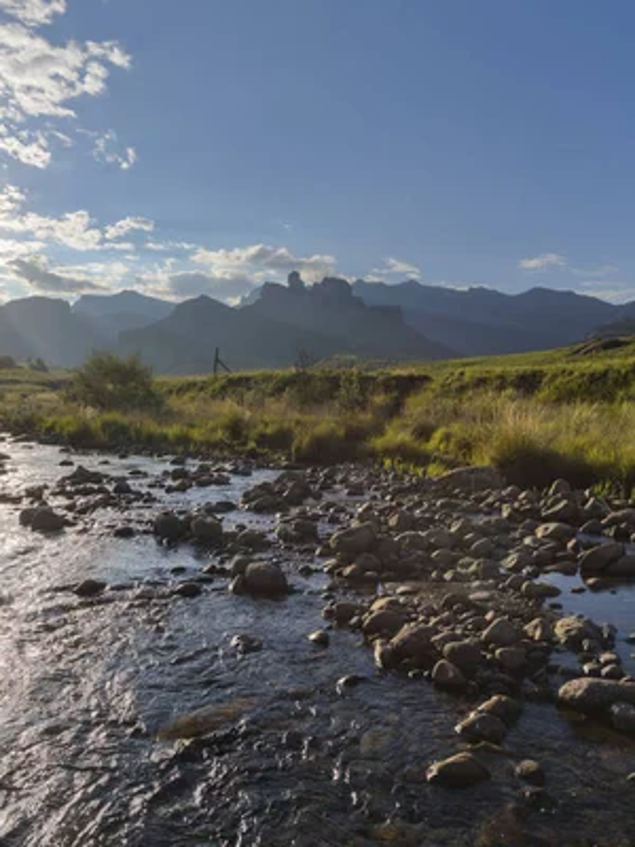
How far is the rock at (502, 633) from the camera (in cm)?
636.7
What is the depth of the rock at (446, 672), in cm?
569.5
